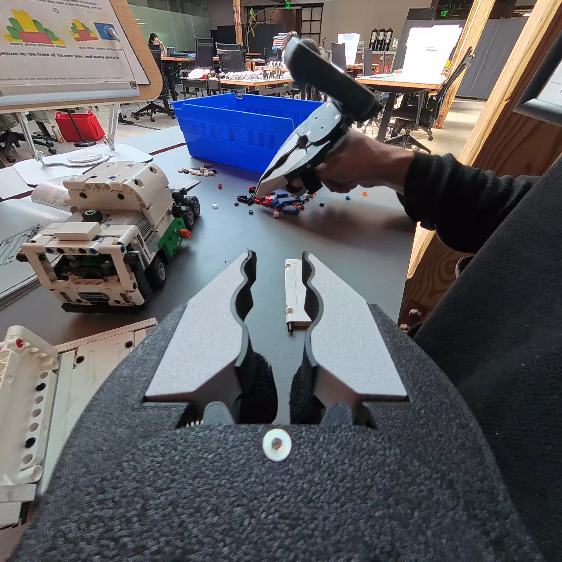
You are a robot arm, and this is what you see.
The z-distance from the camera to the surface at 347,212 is 0.375 metres.
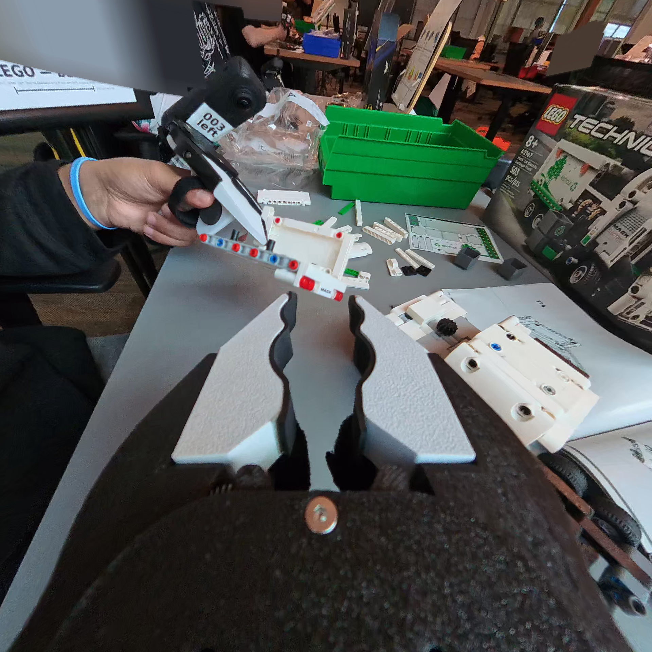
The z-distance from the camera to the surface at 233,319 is 0.283 metres.
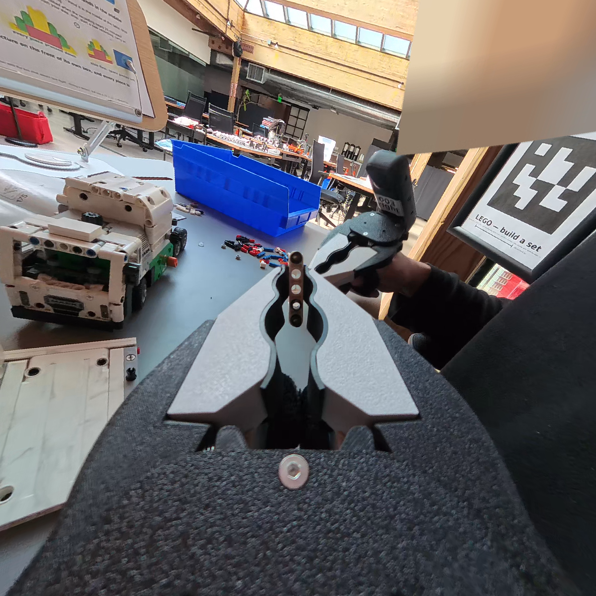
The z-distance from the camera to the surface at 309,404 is 0.197 metres.
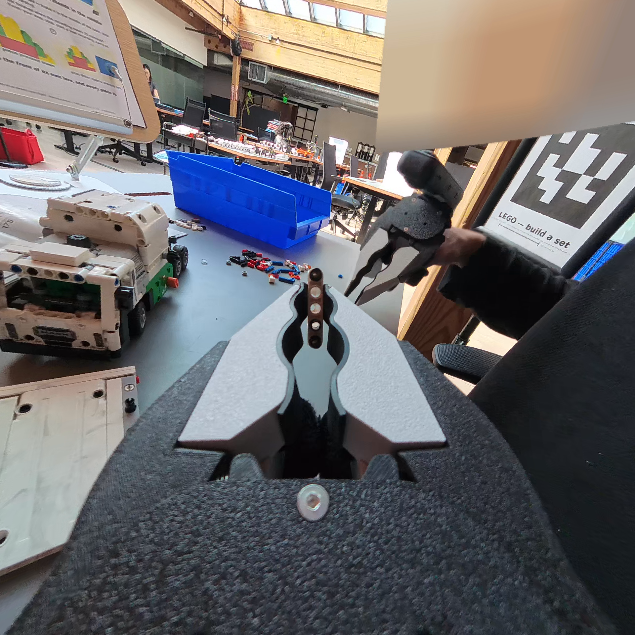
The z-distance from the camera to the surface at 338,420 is 0.073 metres.
